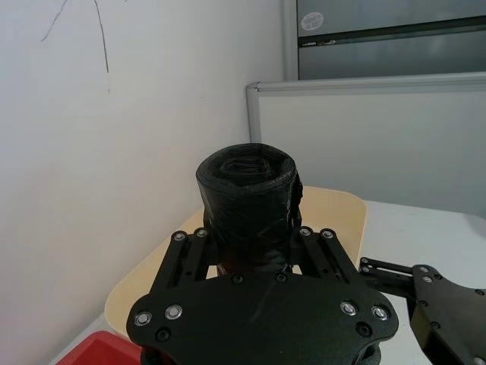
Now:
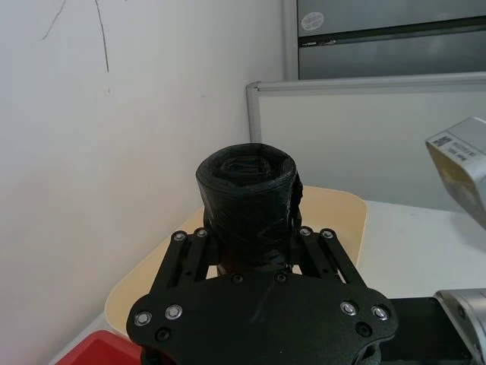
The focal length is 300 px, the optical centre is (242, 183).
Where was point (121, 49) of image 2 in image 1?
[121, 49]
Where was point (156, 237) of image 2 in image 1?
[156, 238]
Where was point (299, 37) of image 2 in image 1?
[299, 37]
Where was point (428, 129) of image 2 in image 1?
[430, 130]
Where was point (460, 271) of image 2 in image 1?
[460, 271]
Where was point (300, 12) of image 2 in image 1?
[299, 12]
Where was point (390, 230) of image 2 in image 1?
[390, 230]
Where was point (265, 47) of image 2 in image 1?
[265, 47]
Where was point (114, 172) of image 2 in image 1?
[114, 173]
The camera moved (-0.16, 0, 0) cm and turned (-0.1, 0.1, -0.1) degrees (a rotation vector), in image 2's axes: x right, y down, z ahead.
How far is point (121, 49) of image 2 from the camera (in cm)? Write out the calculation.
Match in image 1: (121, 49)
Lens distortion: small
Without the rotation = (121, 49) rotated by (0.1, -0.1, 0.1) degrees = (121, 48)
Parallax in y = 48 - 49 = -1 px, too small to triangulate
Estimated depth ≈ 40.3 cm
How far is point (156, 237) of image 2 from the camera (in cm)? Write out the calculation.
Match in image 1: (156, 238)
Lens distortion: small
Without the rotation = (156, 238) rotated by (0.1, -0.1, 0.1) degrees = (155, 237)
Parallax in x = 155 - 156 = -1 px, too small to triangulate
Estimated depth ≈ 55.0 cm
